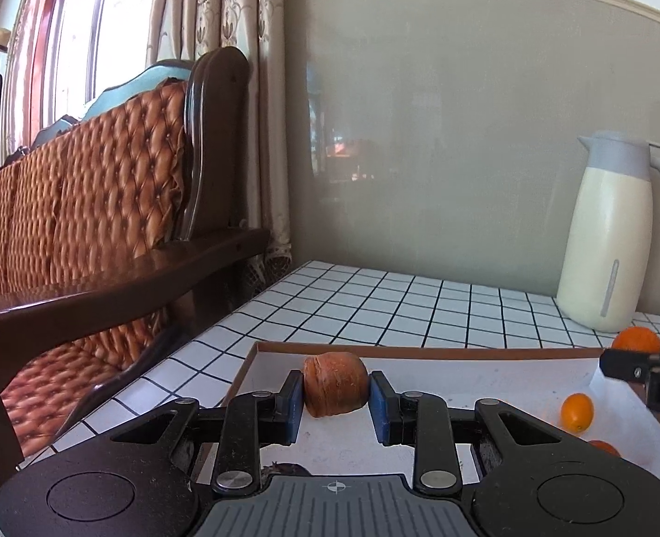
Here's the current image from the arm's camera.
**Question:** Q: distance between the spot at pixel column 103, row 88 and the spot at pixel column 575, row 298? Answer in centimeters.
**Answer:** 148.6 centimeters

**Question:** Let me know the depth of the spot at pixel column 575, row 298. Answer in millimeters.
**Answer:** 390 millimeters

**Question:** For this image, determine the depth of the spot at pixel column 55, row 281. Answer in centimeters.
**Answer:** 65.8 centimeters

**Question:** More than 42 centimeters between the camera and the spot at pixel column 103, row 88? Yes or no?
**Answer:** Yes

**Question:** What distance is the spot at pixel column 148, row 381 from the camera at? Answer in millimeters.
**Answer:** 287 millimeters

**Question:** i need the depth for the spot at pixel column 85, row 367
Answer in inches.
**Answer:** 21.6 inches

